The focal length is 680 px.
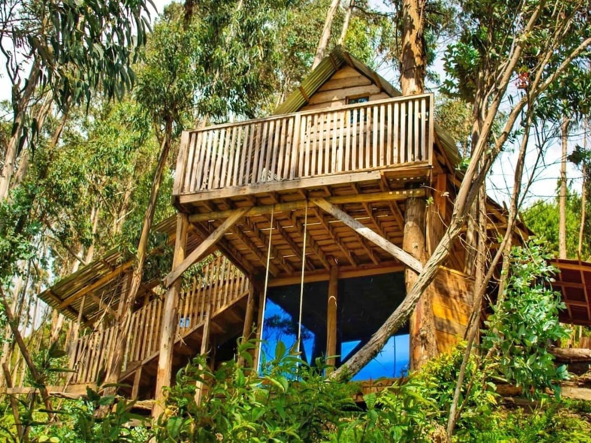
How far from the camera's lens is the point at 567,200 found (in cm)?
2414

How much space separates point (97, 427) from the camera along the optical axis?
2.74 meters

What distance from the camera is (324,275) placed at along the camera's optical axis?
12215 mm

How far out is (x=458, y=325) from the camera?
10.0 meters

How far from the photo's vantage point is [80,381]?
13047 millimetres

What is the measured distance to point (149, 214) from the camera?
42.6ft

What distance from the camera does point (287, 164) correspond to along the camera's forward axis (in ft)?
33.9

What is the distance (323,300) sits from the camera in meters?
12.1

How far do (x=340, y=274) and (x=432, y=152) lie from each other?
3427 mm

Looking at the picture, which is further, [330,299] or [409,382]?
[330,299]

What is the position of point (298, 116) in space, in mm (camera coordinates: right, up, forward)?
(43, 1640, 10641)

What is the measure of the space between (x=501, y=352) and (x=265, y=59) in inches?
483

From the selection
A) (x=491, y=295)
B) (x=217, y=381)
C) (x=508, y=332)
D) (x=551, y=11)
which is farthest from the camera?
(x=491, y=295)

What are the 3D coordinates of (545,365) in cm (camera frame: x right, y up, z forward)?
(200, -115, 550)

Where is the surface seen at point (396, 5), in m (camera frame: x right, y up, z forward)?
(2.05, 4.40, 13.94)

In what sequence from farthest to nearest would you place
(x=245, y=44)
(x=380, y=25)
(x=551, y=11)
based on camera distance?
(x=380, y=25) → (x=245, y=44) → (x=551, y=11)

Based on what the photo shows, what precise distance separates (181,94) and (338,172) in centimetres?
547

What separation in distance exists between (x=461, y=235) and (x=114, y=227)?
43.9 feet

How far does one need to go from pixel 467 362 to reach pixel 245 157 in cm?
598

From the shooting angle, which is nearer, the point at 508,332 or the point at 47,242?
the point at 508,332

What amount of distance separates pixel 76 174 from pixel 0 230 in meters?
4.87

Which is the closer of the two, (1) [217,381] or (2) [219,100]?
(1) [217,381]

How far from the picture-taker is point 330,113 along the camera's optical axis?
10.6 m
